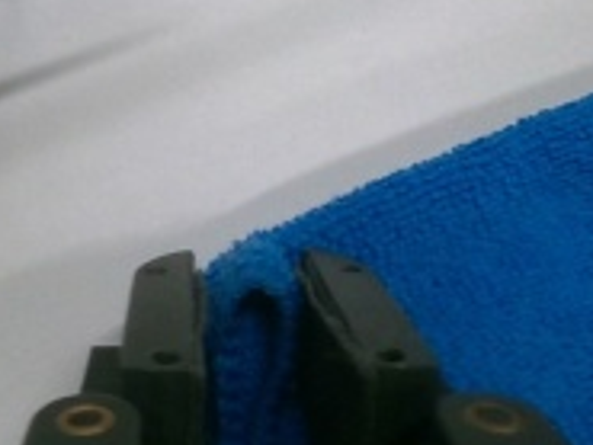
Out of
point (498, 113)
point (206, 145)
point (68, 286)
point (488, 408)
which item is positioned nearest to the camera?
point (488, 408)

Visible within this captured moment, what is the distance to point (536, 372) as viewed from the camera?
10.7 cm

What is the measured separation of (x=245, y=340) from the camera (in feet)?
0.295

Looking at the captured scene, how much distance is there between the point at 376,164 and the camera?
14.2cm

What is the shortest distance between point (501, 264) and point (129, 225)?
60mm

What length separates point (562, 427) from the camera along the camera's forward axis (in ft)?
0.344

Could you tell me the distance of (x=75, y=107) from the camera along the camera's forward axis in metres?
0.125

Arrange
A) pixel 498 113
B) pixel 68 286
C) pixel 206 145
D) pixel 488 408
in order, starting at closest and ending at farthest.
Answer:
1. pixel 488 408
2. pixel 68 286
3. pixel 206 145
4. pixel 498 113

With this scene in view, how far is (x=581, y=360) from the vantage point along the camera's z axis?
0.110 meters

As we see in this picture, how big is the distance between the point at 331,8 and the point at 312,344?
94 mm

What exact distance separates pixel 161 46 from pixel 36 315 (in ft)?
0.198

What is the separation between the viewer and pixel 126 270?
0.376ft

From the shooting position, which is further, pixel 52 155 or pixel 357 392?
pixel 52 155

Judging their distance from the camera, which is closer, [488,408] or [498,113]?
[488,408]

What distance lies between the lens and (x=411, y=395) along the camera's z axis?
73 mm

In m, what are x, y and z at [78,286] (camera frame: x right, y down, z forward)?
(-0.036, 0.010, 0.110)

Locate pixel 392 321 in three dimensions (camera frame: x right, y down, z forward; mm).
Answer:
(11, 11, 81)

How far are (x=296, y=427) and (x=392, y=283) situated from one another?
2.7cm

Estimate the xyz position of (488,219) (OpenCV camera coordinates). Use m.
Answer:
(0.029, 0.000, 0.115)

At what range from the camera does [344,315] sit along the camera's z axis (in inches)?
3.23

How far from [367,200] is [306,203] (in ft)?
0.089

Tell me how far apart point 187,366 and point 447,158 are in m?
0.063

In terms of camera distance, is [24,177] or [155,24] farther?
[155,24]
